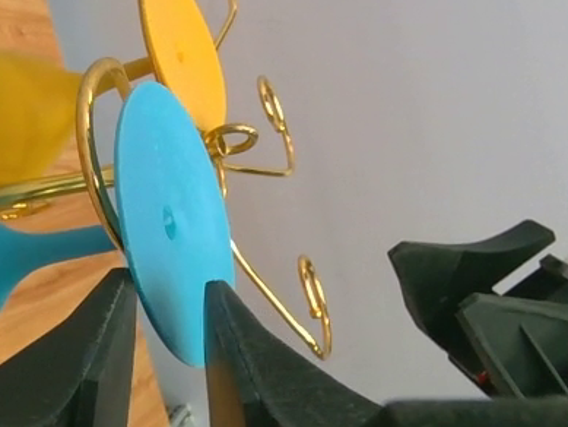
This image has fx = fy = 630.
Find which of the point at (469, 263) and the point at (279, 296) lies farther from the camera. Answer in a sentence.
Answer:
In terms of distance to the camera, between the point at (469, 263) and the point at (279, 296) the larger belongs to the point at (279, 296).
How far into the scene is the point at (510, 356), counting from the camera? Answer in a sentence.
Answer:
From the lens, the point at (510, 356) is about 34.2 centimeters away.
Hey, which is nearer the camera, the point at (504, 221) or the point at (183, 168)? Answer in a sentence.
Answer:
Between the point at (504, 221) and the point at (183, 168), the one closer to the camera is the point at (183, 168).
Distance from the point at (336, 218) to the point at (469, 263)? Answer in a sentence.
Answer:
The distance from the point at (469, 263) to the point at (336, 218) is 44.4 centimeters.
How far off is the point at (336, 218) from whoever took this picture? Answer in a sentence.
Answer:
Measured from the camera, the point at (336, 218) is 84.2 centimeters away.
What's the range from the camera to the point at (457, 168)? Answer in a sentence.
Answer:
The distance from the camera to the point at (457, 168) is 80.4 centimeters.
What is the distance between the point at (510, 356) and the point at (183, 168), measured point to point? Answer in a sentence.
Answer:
Between the point at (510, 356) and the point at (183, 168), the distance is 24.0 centimeters.
